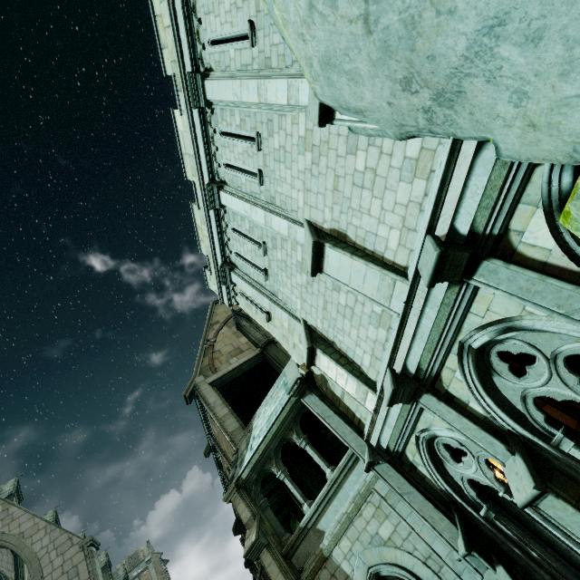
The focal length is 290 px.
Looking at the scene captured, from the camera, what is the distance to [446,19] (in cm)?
266

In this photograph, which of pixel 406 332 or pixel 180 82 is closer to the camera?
pixel 406 332

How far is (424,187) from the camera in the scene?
4719 millimetres

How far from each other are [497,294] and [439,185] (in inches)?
77.3

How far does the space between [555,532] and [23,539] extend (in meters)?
20.7

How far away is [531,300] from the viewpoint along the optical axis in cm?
400

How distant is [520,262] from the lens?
164 inches

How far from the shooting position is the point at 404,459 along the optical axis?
7957 millimetres

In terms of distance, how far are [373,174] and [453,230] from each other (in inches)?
72.6

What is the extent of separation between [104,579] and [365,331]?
4191cm

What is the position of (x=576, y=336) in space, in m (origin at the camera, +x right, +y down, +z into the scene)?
(4.13, 0.67, 4.18)

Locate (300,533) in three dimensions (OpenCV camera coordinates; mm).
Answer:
(325, 7578, 9031)

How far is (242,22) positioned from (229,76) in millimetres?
1199

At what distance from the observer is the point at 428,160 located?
4.53m

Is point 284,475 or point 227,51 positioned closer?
point 227,51

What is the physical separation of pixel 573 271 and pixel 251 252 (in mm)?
8800

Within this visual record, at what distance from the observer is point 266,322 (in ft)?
38.6

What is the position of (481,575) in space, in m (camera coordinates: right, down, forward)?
(4.16, 6.20, 6.29)

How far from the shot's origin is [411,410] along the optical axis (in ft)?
22.2

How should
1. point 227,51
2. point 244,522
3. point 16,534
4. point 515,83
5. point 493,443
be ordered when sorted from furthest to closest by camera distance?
1. point 16,534
2. point 244,522
3. point 227,51
4. point 493,443
5. point 515,83

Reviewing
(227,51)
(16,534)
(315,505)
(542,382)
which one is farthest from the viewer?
(16,534)

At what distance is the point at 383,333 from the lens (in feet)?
21.9

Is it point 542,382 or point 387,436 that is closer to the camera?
point 542,382
